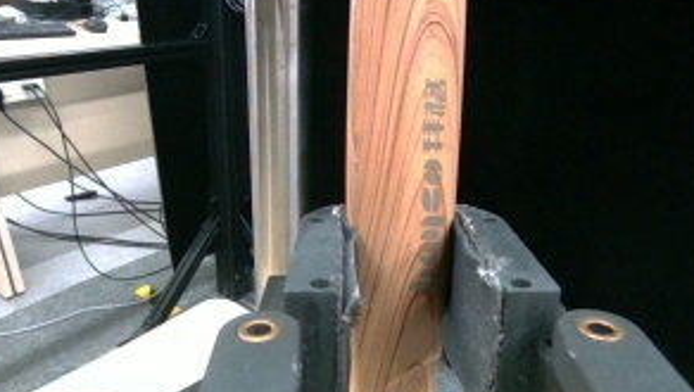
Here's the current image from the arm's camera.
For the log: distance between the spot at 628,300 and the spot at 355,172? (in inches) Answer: 40.7 in
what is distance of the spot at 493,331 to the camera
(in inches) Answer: 3.1 in
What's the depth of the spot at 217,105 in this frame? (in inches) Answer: 51.8 in
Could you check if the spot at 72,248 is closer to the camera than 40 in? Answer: no
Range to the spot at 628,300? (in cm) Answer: 96.6 cm
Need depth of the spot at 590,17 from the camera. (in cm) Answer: 85.9 cm
